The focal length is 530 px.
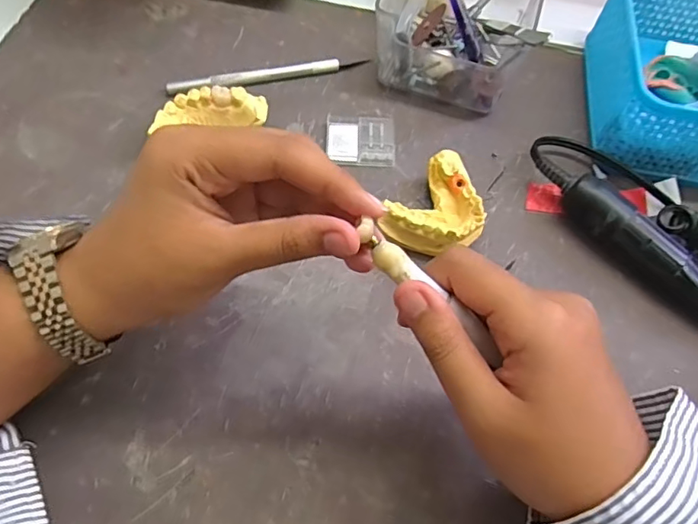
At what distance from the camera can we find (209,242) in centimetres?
20.0

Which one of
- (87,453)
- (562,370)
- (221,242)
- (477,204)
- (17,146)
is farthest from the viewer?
(17,146)

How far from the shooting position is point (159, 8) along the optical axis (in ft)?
1.295

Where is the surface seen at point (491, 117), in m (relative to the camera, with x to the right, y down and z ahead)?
(0.097, -0.098, 0.360)

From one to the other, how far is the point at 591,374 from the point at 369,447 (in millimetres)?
123

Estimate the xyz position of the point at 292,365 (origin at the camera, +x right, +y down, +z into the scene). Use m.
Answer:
(-0.030, 0.055, 0.282)

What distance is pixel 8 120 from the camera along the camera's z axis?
34.3cm

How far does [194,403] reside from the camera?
27.0 centimetres

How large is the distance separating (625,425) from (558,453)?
3.1cm

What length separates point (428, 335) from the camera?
0.640 feet

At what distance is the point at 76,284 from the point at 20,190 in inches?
5.74

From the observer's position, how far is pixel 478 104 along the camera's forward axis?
363 millimetres

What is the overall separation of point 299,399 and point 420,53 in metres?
0.237

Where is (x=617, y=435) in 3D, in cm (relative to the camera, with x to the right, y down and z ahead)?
(9.6, 6.2, 18.5)

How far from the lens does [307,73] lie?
14.52 inches

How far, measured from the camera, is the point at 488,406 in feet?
0.604

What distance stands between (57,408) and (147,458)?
0.174ft

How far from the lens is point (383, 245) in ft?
0.665

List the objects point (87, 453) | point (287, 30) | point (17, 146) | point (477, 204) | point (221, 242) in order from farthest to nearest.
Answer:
point (287, 30) > point (17, 146) > point (477, 204) > point (87, 453) > point (221, 242)

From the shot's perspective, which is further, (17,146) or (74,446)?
(17,146)

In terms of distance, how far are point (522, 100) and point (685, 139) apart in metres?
0.106

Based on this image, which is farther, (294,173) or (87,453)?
(87,453)

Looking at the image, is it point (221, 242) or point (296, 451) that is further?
point (296, 451)
